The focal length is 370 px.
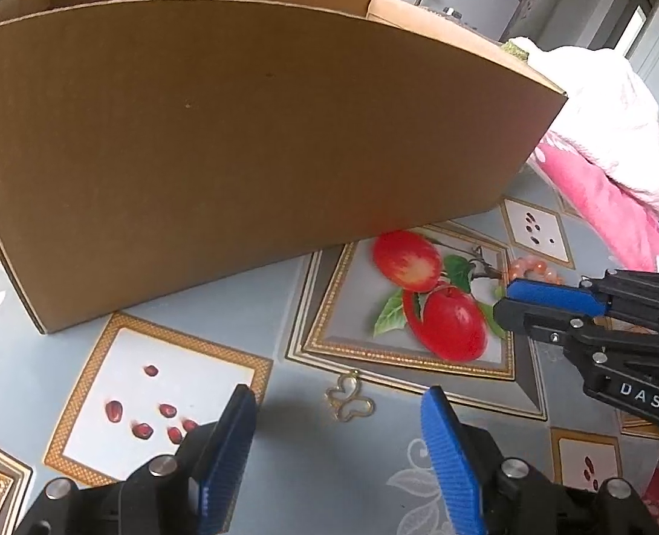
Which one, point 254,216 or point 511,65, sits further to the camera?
point 511,65

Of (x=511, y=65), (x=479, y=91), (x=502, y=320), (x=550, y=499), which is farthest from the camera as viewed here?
(x=511, y=65)

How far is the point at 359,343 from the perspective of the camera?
0.485 ft

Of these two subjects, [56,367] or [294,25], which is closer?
[294,25]

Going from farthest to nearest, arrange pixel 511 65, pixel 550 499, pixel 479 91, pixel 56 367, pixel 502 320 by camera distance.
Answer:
pixel 511 65
pixel 502 320
pixel 479 91
pixel 56 367
pixel 550 499

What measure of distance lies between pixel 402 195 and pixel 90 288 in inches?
5.51

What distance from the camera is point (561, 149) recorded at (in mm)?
381

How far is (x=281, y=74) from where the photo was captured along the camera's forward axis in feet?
0.293

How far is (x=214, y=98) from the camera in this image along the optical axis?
0.279 ft

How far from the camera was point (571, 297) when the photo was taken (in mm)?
165

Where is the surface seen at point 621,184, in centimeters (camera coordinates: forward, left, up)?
(42.4, -43.9, 14.0)

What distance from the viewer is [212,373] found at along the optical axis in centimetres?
12.1

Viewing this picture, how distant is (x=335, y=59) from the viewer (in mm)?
94

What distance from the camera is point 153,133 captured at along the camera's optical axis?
83 mm

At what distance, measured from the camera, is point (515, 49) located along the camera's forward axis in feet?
1.710

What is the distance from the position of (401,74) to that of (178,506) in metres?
0.135

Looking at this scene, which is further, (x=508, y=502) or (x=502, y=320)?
(x=502, y=320)

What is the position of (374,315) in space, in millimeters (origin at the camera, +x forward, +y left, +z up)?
(160, -20, -21)

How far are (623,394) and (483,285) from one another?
10.7 cm

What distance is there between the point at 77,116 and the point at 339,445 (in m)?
0.125

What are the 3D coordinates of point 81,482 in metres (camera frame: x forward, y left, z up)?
(0.081, 0.078, -0.064)

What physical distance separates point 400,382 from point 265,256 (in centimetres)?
7.6

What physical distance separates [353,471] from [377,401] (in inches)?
1.17
